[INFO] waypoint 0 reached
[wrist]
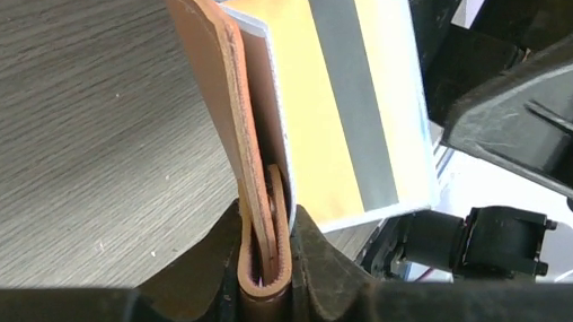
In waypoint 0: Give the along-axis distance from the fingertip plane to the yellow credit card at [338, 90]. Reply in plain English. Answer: The forward distance from the fingertips along the gripper's axis to the yellow credit card at [338, 90] is 0.036 m.
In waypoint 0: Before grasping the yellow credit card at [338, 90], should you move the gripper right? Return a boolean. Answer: True
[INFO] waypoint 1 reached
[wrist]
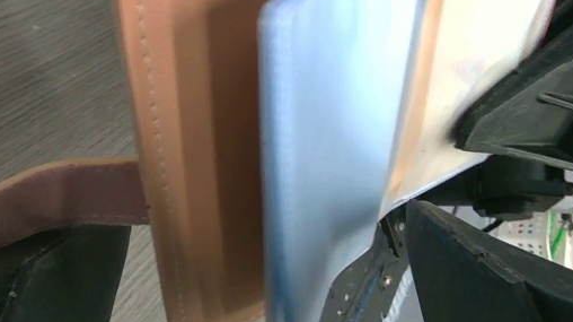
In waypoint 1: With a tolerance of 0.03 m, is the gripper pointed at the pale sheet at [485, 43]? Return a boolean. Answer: False
